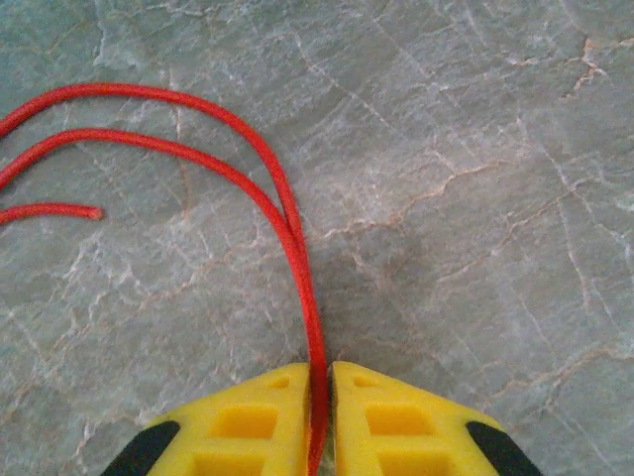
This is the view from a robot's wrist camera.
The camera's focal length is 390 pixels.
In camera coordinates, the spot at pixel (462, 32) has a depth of 99 millimetres.
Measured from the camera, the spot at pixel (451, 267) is 95 millimetres away.
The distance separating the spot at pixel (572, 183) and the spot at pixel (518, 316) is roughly 35 millimetres.
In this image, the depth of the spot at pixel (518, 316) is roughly 92 millimetres.
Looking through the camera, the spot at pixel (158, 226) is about 103 millimetres away.
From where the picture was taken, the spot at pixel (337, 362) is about 89 millimetres away.
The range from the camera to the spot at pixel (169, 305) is 101 millimetres.
